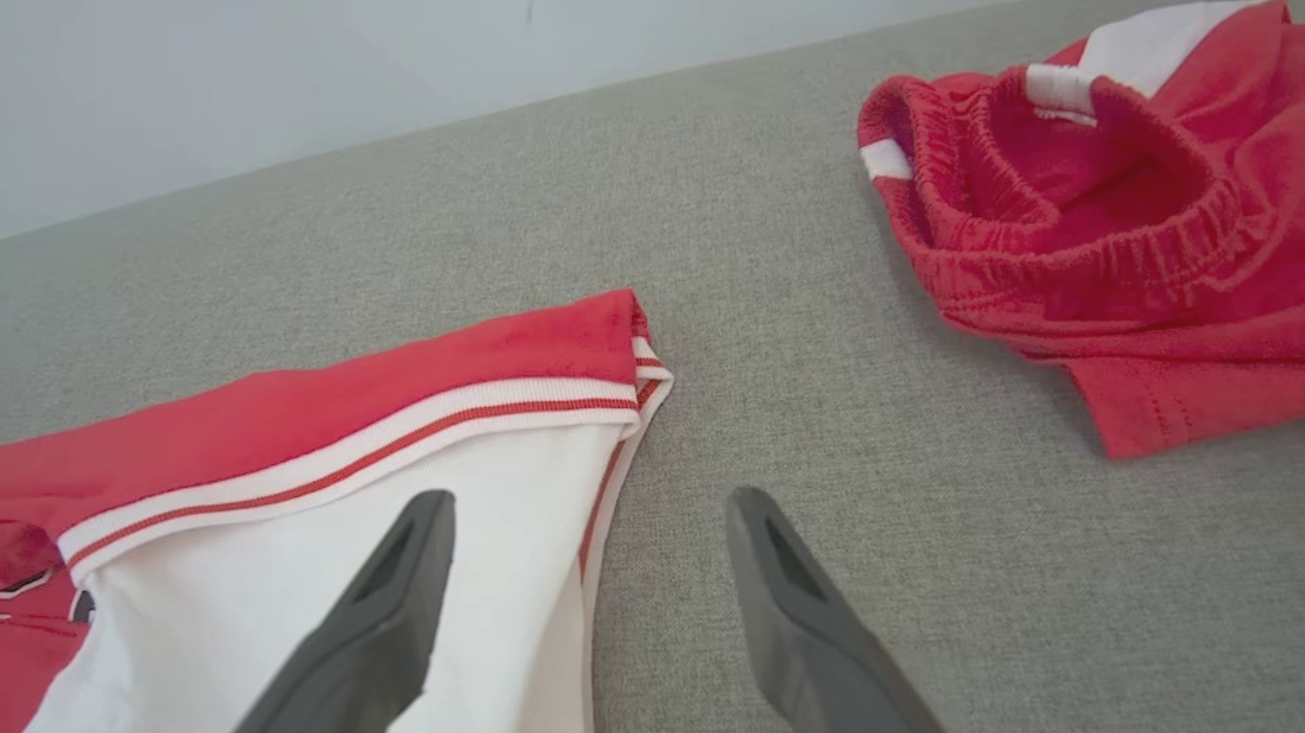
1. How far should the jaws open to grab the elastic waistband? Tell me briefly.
That'd be about 3.6 inches.
